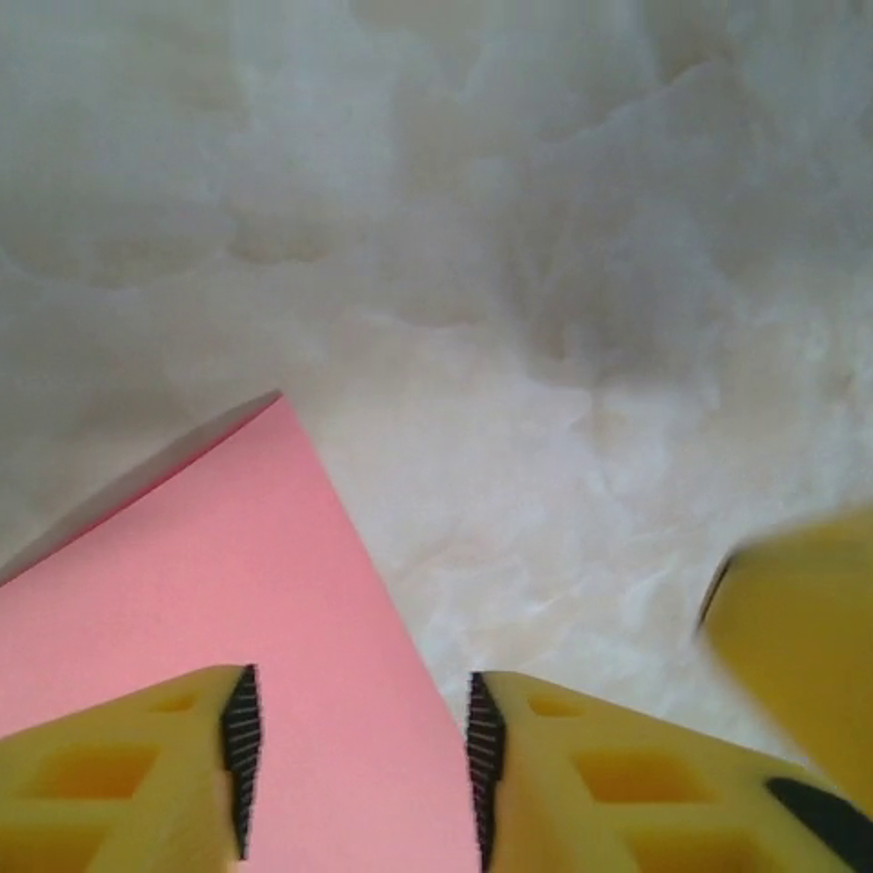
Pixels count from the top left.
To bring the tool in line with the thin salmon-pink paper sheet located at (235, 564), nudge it left.
